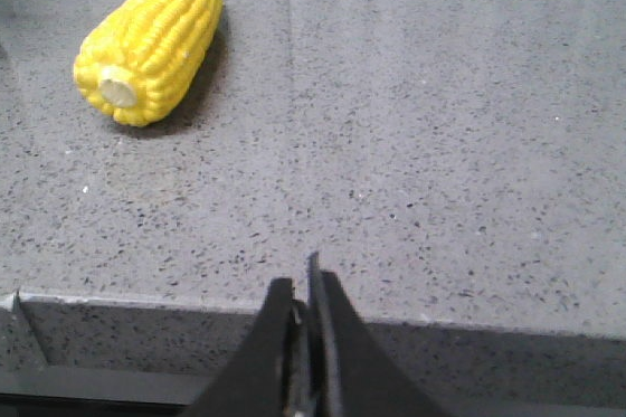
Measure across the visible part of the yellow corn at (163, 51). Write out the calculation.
True size ≈ 5.3 cm
Edges: (120, 7), (191, 79)
Size in the image = sqrt((191 - 120)^2 + (79 - 7)^2) = 101 px
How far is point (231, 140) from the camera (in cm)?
26.2
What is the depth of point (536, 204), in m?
0.218
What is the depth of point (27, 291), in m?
0.188
